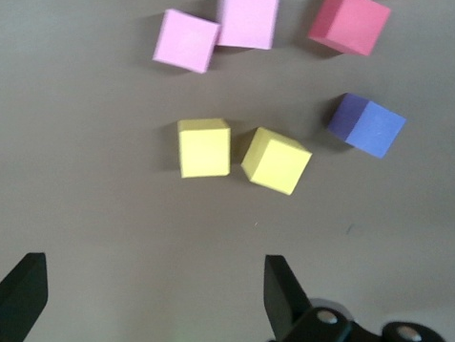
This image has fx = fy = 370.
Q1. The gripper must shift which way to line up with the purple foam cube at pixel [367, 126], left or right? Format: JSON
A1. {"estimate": "right"}

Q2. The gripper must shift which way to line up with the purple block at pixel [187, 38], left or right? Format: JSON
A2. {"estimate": "right"}

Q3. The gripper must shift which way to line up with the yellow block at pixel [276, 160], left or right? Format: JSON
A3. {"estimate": "right"}

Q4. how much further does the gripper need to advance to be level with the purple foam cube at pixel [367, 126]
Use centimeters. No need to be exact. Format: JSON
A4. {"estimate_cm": 32}

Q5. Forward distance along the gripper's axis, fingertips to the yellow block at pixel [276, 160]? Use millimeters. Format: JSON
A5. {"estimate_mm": 319}

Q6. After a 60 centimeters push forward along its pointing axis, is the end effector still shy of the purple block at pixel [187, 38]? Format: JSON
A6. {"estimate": false}

